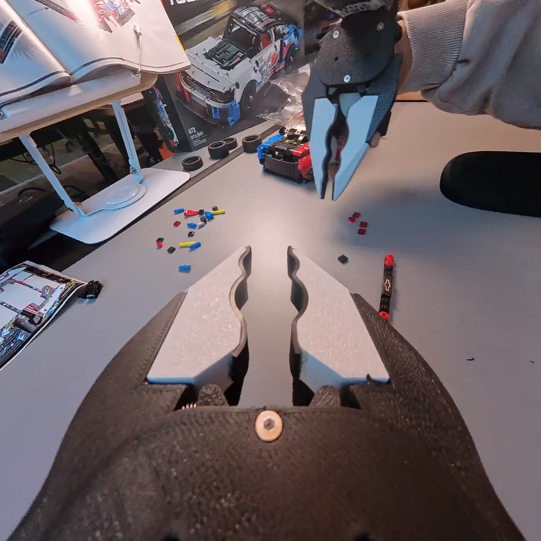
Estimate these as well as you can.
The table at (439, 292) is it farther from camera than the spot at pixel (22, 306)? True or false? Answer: false
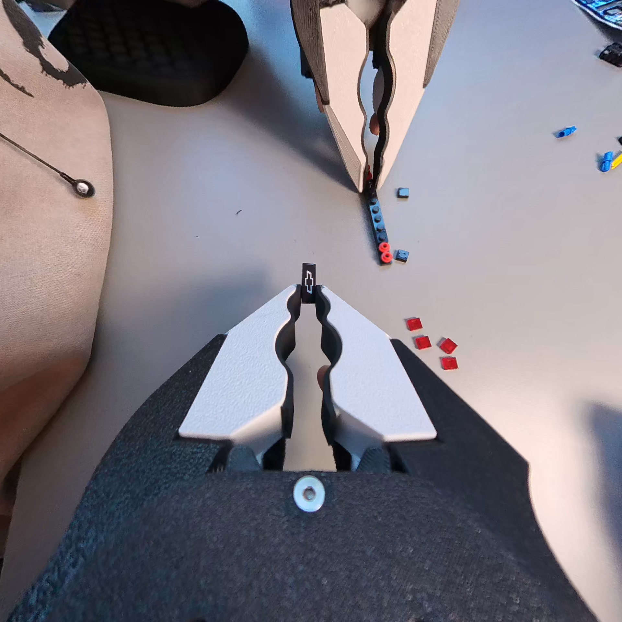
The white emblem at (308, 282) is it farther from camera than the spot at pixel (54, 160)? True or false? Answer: false
